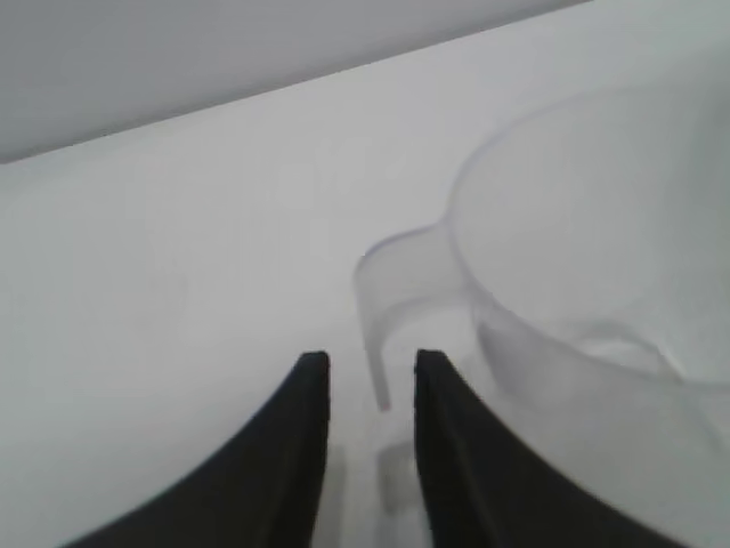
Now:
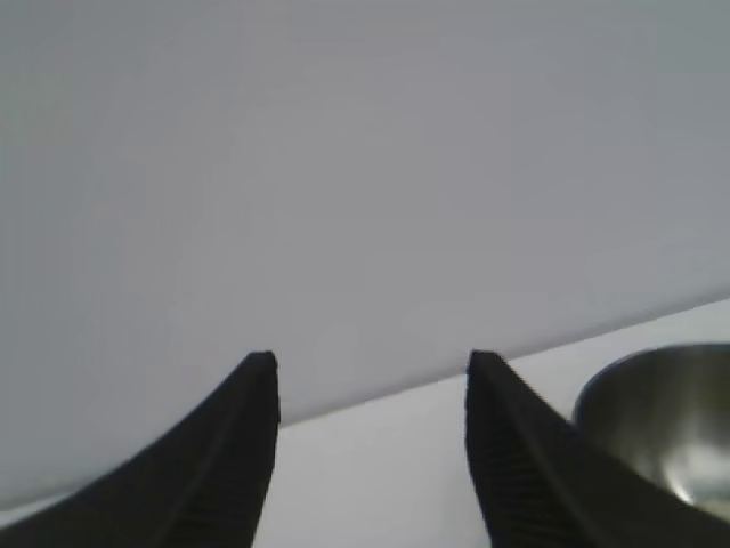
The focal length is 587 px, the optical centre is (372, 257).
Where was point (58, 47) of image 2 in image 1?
out of view
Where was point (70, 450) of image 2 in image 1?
[54, 123]
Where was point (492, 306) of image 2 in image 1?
out of view
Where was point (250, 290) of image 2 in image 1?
out of view
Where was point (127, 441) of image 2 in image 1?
[128, 113]
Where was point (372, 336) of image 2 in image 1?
out of view
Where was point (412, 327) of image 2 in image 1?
out of view
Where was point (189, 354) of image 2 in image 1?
out of view
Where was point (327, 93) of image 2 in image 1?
out of view
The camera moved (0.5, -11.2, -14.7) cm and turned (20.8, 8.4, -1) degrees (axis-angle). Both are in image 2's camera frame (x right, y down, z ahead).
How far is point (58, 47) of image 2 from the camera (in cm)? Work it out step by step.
Match in image 1: out of view, so can't triangulate
Depth ~ 35.2 cm
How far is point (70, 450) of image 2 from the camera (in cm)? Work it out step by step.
Match in image 1: (54, 123)
Lens distortion: small
With the camera's turn undone = (54, 123) rotated by (-20.8, -8.4, 1) degrees = (-60, 330)
Parallax in x = -60 - 70 = -130 px
Pixels from centre = -60 - 372 = -432 px
Depth = (focal length * move right - pixels from centre * move ahead) / parallax = (587 * 0.5 - (-432) * (-14.7)) / (-130) = (293.5 - 6350.4) / (-130) = -6056.9 / (-130) = 46.6 cm
